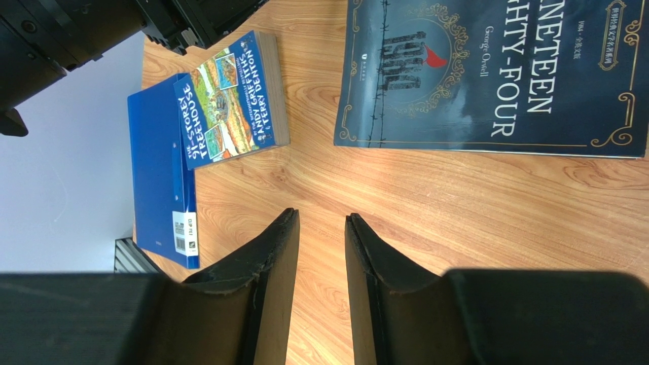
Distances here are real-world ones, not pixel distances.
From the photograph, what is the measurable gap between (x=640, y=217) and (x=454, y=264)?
122 mm

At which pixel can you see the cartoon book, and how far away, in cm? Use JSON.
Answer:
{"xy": [228, 98], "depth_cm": 41.2}

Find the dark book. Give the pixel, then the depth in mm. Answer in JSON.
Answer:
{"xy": [495, 68], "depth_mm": 225}

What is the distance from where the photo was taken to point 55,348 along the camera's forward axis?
0.030 m

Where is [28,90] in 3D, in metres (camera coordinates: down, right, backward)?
(-0.051, -0.163, -0.181)

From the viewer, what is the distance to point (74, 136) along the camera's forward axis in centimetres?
63.6

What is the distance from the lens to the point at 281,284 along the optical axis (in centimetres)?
10.2

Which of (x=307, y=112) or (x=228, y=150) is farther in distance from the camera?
(x=228, y=150)

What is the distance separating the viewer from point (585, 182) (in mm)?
215

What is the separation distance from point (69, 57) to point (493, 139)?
26.7 cm

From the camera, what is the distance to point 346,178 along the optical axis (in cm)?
33.8

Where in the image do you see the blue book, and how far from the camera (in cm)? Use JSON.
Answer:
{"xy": [160, 168], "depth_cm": 58.2}

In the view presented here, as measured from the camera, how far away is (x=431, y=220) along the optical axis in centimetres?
28.3

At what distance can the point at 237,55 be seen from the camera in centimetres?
38.6

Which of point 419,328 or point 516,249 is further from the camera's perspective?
point 516,249

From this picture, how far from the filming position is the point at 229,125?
1.368 feet

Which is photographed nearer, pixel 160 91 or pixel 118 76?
pixel 160 91

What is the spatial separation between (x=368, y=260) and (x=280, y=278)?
2.9 centimetres

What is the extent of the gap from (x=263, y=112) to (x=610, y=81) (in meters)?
0.299

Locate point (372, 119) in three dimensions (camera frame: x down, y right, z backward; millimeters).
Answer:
(-53, 45, -284)
